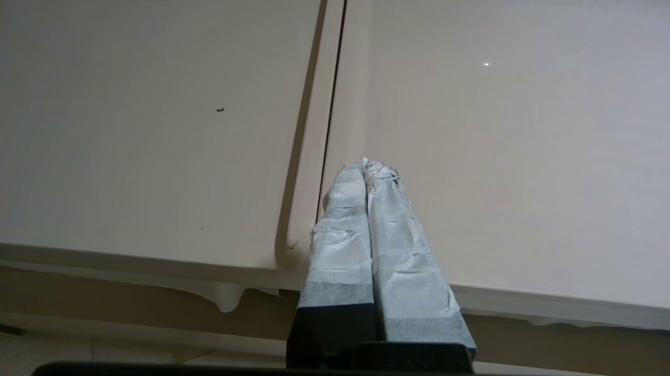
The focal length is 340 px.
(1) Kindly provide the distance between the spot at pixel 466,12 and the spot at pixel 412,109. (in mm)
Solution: Straight-line distance, the spot at pixel 466,12 to the spot at pixel 412,109: 153 millimeters.
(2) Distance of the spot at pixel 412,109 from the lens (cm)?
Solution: The distance between the lens and the spot at pixel 412,109 is 28.4 centimeters.
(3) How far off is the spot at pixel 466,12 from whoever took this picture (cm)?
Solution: The estimated depth of the spot at pixel 466,12 from the camera is 35.1 centimeters.
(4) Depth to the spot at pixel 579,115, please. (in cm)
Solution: Seen from the camera, the spot at pixel 579,115 lies at a depth of 28.9 centimeters.
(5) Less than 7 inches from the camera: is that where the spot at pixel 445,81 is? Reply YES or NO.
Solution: NO
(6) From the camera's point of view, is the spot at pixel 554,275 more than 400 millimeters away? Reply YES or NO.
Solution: NO
